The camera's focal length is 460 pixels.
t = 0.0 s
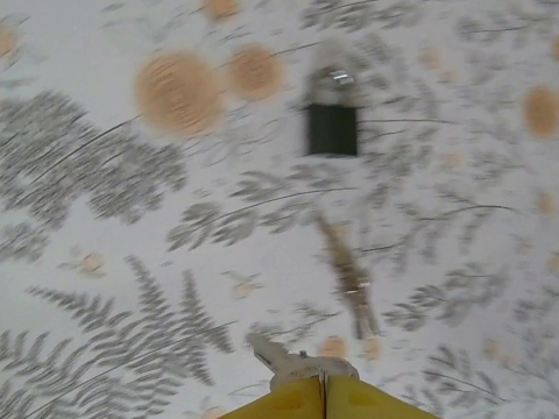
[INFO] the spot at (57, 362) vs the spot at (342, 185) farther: the spot at (342, 185)
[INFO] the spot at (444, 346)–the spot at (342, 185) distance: 12.8 cm
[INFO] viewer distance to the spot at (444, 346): 28.7 cm
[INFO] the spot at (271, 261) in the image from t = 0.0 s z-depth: 24.8 cm
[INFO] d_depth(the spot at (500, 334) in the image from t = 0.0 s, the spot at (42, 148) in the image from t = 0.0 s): 9.2 cm
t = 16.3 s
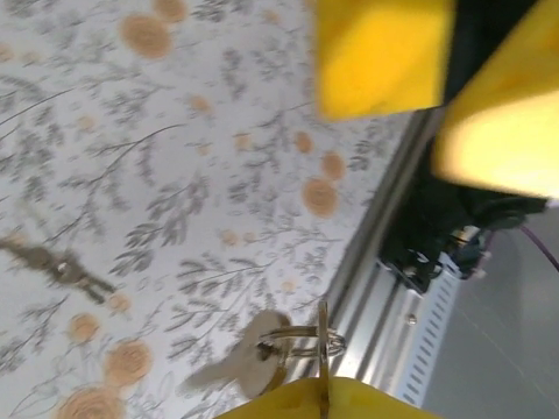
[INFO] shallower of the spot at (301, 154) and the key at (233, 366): the key at (233, 366)
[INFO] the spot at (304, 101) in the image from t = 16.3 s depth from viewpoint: 46.1 cm
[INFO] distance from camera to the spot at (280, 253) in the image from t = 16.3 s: 39.9 cm
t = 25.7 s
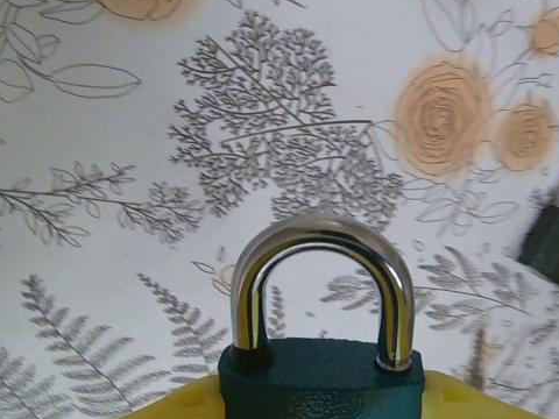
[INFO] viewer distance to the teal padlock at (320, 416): 7.7 cm
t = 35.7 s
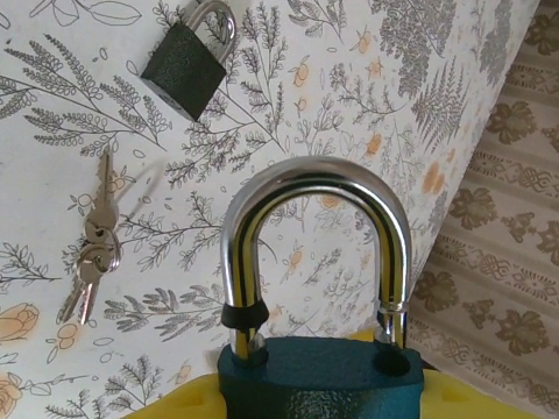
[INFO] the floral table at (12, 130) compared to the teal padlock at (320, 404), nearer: the teal padlock
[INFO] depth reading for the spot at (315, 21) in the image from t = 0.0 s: 26.3 cm
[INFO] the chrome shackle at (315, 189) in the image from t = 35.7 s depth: 7.1 cm
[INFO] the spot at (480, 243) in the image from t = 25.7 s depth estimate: 18.0 cm
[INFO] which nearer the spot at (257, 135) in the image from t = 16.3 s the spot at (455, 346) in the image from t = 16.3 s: the spot at (257, 135) in the image from t = 16.3 s
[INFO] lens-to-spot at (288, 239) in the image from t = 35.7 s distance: 33.2 cm
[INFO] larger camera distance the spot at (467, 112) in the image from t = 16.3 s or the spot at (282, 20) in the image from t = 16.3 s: the spot at (282, 20) in the image from t = 16.3 s
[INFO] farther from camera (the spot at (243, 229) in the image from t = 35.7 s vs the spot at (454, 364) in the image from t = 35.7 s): the spot at (454, 364) in the image from t = 35.7 s
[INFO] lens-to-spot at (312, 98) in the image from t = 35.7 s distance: 29.3 cm
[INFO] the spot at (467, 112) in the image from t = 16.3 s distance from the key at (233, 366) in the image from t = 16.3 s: 31.1 cm
